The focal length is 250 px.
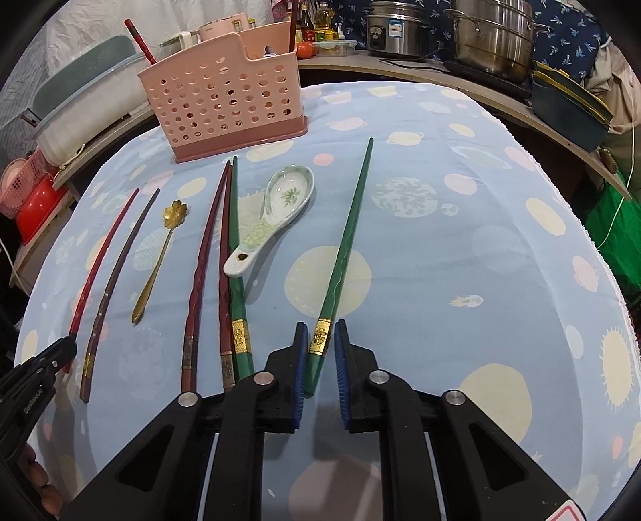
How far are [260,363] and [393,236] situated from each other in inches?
4.44

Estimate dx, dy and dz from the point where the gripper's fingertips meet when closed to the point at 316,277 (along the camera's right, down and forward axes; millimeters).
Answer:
(-5, -32, 19)

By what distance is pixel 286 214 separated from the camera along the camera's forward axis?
0.18 meters

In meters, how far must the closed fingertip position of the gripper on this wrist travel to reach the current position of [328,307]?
0.02

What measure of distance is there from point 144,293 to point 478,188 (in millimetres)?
286

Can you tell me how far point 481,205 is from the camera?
0.536ft

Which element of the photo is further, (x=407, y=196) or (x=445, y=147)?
(x=445, y=147)

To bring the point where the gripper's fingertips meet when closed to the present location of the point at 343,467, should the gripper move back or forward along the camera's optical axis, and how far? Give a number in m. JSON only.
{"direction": "back", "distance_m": 0.044}

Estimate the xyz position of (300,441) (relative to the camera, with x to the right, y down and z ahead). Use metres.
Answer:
(-0.010, 0.080, 0.095)

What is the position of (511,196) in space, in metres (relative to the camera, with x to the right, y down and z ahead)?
(0.168, -0.065, 0.167)

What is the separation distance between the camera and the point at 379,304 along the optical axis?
0.435ft

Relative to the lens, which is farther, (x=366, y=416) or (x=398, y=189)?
(x=398, y=189)

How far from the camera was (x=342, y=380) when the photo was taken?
0.08m

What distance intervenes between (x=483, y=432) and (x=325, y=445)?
2.83 inches

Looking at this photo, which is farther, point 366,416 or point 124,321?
point 124,321

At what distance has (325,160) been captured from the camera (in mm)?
221

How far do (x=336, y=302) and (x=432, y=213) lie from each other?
0.320ft

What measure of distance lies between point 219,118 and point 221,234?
0.537 feet

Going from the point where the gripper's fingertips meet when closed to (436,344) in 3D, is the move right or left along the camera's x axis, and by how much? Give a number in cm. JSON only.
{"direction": "right", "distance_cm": 5.7}

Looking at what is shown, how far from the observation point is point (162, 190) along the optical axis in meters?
0.24

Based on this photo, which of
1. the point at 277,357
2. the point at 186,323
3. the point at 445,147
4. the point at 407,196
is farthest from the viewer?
the point at 445,147

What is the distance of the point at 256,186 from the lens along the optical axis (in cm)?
21.1

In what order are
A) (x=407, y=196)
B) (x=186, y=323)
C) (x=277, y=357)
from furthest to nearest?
(x=407, y=196) > (x=186, y=323) > (x=277, y=357)

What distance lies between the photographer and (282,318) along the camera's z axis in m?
0.14

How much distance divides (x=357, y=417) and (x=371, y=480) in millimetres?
54

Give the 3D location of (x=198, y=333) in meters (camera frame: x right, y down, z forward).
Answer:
(-0.075, 0.038, 0.133)

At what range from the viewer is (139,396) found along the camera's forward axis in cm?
10.9
